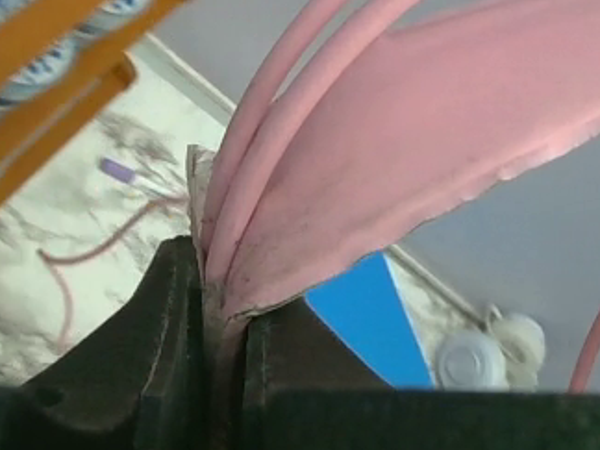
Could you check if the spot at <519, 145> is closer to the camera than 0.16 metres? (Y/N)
Y.
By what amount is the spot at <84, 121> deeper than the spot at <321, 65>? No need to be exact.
0.51 metres.
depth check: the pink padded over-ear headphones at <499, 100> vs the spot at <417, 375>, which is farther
The spot at <417, 375>.
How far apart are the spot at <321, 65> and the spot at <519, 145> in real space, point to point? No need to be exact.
0.03 metres.
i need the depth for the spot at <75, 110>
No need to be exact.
0.61 metres.
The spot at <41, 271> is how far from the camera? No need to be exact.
0.60 metres.
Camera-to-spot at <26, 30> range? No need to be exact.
0.29 metres.
